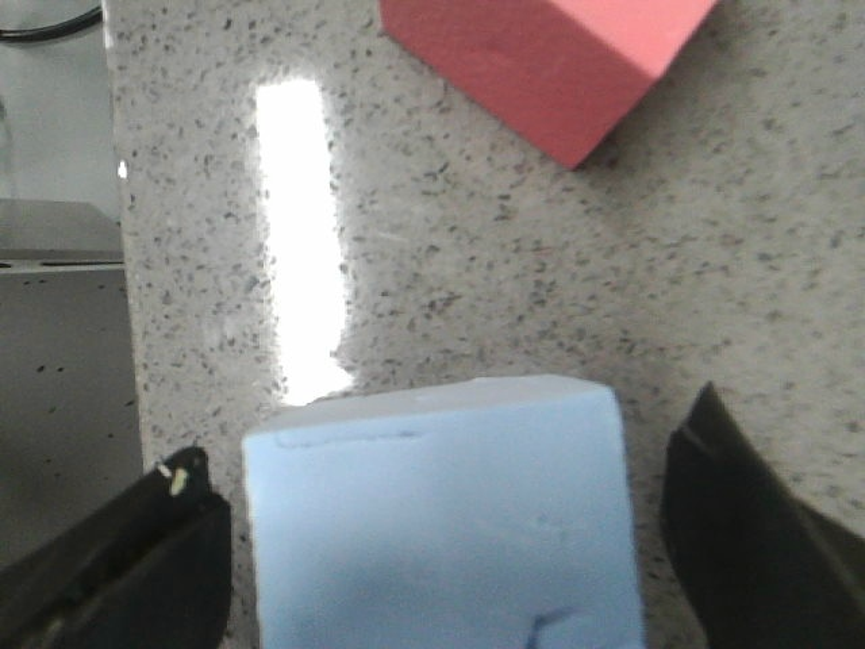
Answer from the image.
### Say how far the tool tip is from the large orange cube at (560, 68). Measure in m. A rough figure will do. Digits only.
0.08

